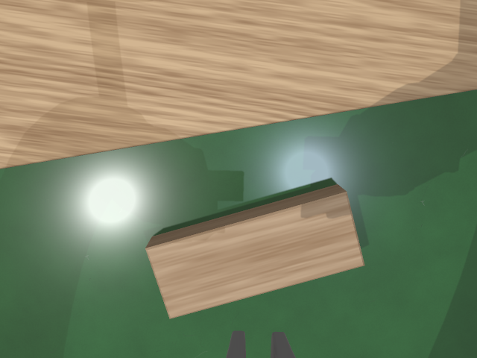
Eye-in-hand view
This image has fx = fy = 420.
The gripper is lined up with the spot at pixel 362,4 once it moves 7 cm right and 15 cm up.
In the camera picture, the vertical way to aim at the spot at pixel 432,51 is up.
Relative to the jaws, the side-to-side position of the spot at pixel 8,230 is 17 cm left.
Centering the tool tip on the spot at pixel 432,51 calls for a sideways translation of 12 cm right.
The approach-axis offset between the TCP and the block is 11 cm.
